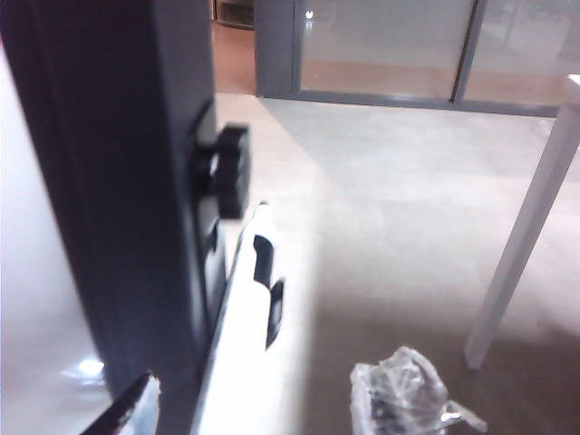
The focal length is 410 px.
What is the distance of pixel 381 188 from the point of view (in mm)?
1793

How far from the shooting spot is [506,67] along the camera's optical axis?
2385 mm

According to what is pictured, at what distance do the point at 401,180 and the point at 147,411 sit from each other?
72.84 inches

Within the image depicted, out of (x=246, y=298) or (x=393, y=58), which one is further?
(x=393, y=58)

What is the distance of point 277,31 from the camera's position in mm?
2180

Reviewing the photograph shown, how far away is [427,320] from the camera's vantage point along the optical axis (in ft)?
3.954

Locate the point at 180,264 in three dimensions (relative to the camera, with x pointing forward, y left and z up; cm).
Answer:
(9.6, 2.7, -1.1)

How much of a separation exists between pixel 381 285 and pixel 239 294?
124.2cm

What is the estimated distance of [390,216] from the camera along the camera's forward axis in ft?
5.355

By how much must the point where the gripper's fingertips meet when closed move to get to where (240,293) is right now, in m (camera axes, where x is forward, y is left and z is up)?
(0.023, 0.007, 0.015)

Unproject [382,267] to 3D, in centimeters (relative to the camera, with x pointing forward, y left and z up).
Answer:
(137.9, -29.3, -17.3)

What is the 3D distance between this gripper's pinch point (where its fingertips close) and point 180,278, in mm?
29

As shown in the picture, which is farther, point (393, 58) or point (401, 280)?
point (393, 58)

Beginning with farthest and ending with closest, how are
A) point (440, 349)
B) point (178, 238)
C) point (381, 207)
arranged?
point (381, 207) → point (440, 349) → point (178, 238)

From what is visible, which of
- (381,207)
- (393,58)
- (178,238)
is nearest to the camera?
(178,238)

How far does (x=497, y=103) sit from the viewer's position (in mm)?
2501

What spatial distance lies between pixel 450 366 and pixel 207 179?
3.746 ft

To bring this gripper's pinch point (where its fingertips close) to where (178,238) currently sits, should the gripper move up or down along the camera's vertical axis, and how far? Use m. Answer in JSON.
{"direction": "up", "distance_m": 0.032}

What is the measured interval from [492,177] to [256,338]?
6.858ft

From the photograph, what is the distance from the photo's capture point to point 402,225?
1.588m

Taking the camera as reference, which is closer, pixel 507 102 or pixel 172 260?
pixel 172 260

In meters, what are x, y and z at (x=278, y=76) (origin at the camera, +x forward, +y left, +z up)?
(2.315, 0.093, 0.783)

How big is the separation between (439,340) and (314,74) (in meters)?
1.688

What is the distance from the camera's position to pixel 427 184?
1.859 metres

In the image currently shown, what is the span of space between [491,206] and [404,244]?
20.56 inches

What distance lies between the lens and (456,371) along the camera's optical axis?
1.068 meters
